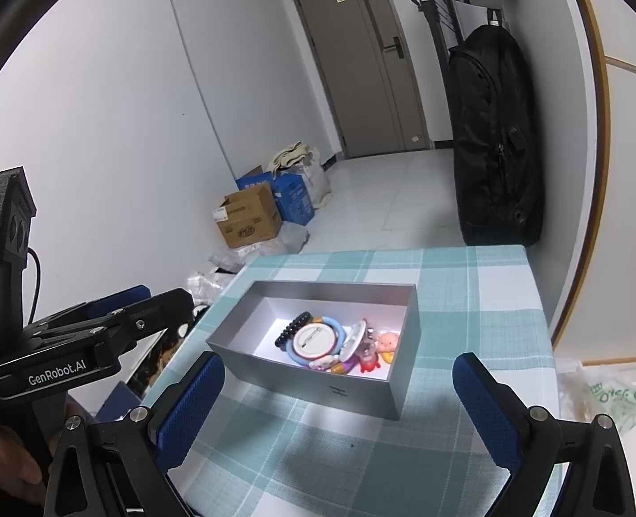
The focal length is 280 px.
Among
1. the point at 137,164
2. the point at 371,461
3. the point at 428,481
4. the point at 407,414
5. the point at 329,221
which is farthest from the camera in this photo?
the point at 329,221

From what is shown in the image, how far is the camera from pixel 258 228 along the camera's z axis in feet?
4.062

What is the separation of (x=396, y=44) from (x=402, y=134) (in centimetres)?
85.5

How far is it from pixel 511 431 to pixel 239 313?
0.274 m

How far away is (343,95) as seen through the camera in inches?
86.66

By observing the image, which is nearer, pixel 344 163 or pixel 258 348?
pixel 258 348

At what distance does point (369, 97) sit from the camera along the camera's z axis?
83.74 inches

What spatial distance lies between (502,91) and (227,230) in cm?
119.6

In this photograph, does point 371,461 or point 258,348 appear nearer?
point 371,461

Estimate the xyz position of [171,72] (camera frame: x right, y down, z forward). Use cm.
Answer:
(-73.2, -91.4, 97.4)

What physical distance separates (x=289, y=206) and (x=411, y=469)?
137.0cm

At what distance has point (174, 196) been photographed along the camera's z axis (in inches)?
43.24

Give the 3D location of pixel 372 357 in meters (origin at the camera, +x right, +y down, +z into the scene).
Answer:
(0.049, 0.090, 0.236)

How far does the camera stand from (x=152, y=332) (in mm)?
122

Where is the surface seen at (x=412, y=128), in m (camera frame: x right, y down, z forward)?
(0.816, -1.173, 2.153)

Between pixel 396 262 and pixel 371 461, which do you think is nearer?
pixel 371 461

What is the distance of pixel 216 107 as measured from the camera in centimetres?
127.3

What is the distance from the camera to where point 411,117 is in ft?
6.877

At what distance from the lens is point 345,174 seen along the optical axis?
2182mm

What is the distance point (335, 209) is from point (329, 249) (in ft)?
1.448

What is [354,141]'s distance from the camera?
2.458 m

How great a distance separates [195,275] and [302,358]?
1.037m

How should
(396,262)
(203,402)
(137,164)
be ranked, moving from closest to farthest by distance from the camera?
(203,402), (396,262), (137,164)
